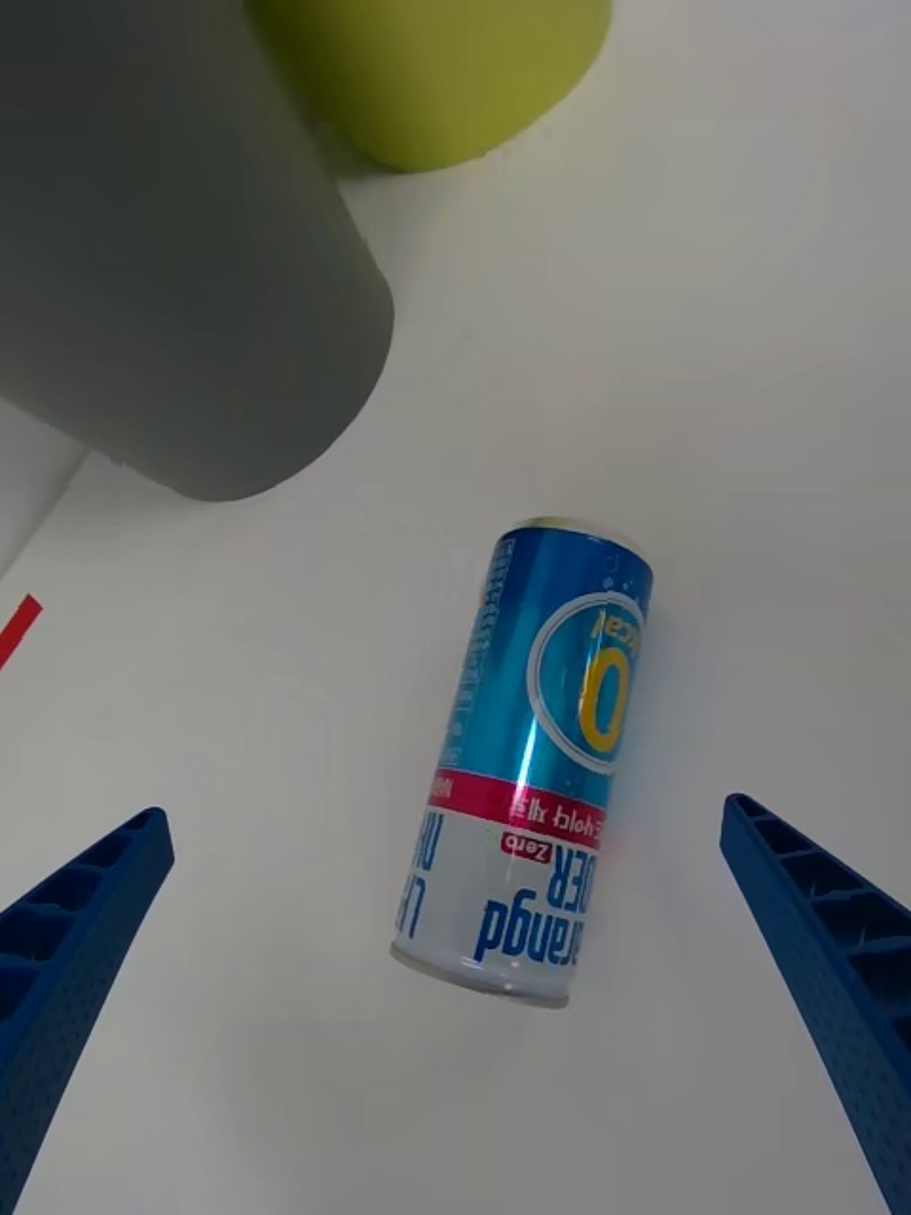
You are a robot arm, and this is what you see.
From the viewpoint of this photo, the small blue can at (541, 760) is 0.203 m away.
The small blue can at (541, 760) has a width of 0.049 m.
Of the gray bin at (171, 268) and the light green bin at (433, 71), nearest the camera position is the gray bin.
Measured along its longest side, the small blue can at (541, 760) is about 0.128 m.
